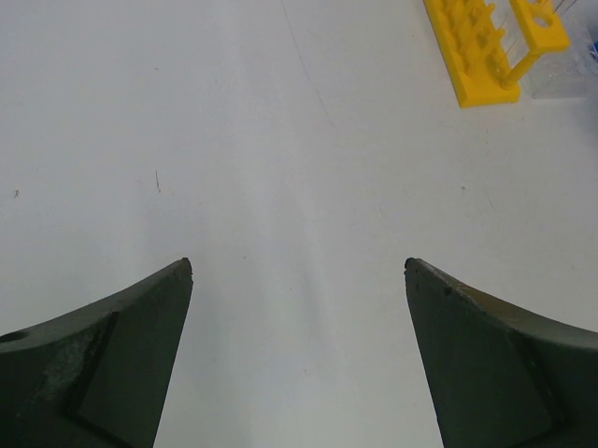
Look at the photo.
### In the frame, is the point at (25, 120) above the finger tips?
Yes.

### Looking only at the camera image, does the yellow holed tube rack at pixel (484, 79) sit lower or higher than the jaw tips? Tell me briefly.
The yellow holed tube rack at pixel (484, 79) is higher in the camera image.

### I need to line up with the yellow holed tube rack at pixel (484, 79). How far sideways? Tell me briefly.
Should be 22.6 cm to the right.

